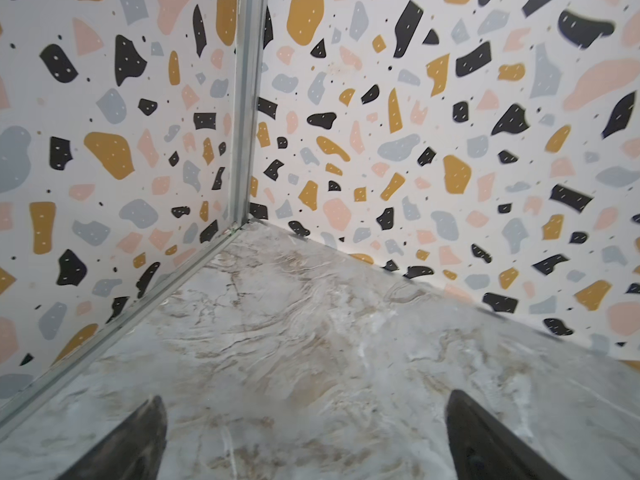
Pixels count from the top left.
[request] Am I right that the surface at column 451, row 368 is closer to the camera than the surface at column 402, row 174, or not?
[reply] Yes.
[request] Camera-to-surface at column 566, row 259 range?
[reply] About 47.6 cm.
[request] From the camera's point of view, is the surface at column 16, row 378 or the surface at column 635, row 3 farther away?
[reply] The surface at column 635, row 3.
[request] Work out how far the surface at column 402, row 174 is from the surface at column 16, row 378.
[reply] About 55.6 cm.
